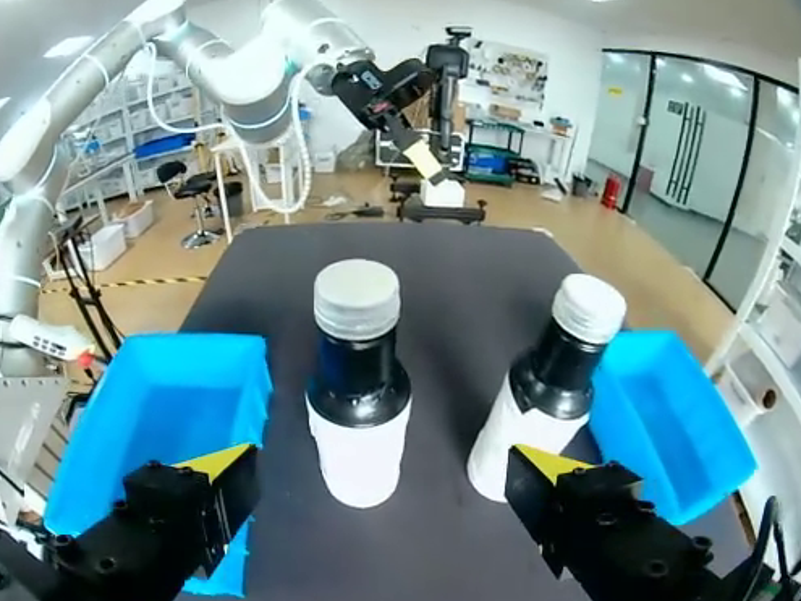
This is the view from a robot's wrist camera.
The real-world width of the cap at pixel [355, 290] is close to 4cm.
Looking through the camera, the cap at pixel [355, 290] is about 15cm away.
